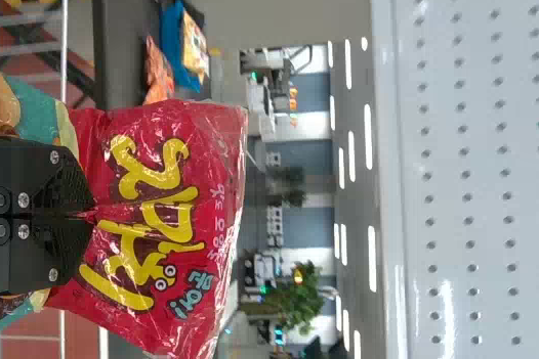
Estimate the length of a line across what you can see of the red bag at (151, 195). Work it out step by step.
True span ≈ 12.9 cm
Endpoints: (134, 343), (163, 102)
Span in the image = √((163 − 134)² + (343 − 102)²) = 243 px
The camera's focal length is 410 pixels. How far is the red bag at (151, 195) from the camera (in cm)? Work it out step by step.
Depth = focal length × true span / span in the image = 410 × 12.9 / 243 = 21.8 cm
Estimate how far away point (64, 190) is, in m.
0.161
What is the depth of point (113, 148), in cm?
21.3
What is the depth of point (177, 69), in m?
1.459
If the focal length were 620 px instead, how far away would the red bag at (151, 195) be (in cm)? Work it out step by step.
Depth = focal length × true span / span in the image = 620 × 12.9 / 243 = 32.9 cm
